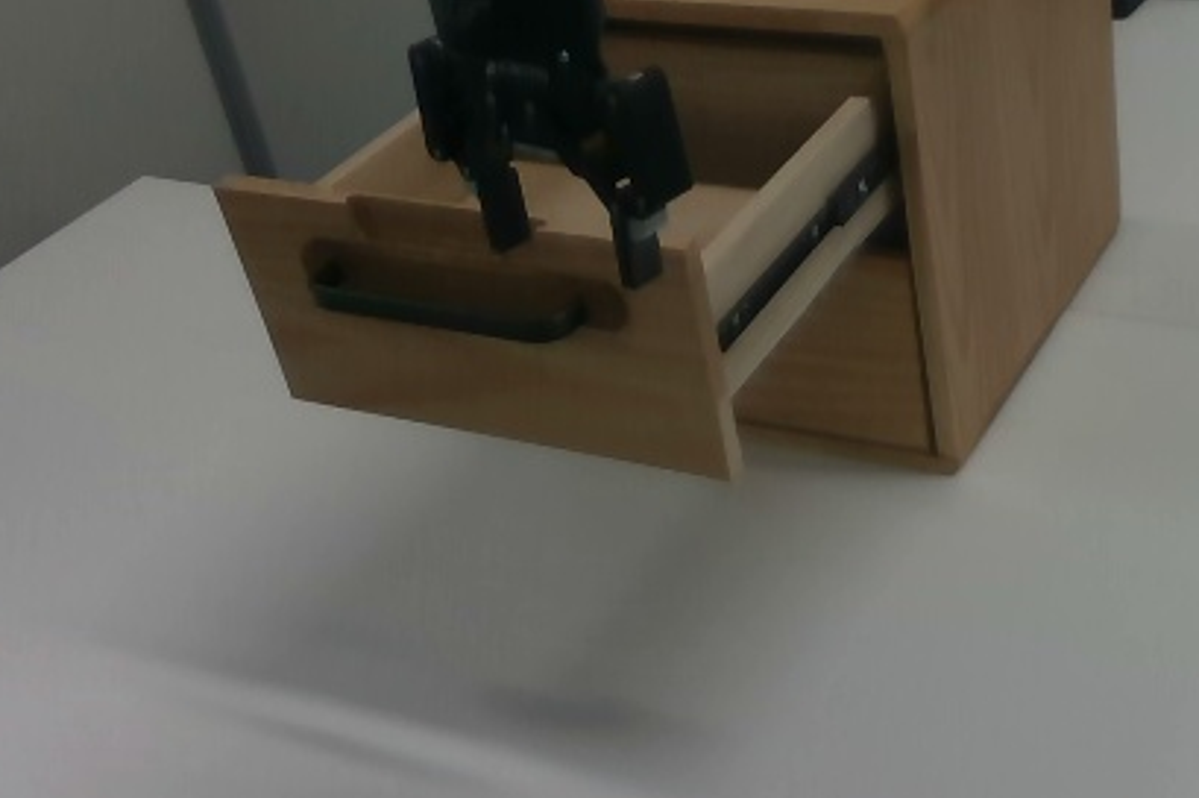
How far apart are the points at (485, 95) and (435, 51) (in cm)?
5.0
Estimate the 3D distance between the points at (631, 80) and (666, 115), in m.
0.024
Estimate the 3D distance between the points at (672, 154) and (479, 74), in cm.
10.2
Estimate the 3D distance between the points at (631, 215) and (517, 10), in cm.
10.3
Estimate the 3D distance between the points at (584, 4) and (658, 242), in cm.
11.1
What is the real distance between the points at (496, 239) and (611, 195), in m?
0.100
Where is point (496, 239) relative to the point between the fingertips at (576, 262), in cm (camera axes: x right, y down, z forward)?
-4.0, -1.2, 1.4
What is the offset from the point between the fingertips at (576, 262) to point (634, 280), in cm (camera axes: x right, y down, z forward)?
3.2, 1.0, -3.6
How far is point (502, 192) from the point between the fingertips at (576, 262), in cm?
5.2
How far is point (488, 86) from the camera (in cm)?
79.8
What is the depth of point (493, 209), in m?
0.856
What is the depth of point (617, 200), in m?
0.786
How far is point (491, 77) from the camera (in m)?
0.801
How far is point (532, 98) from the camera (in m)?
0.780
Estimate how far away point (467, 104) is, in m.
0.849
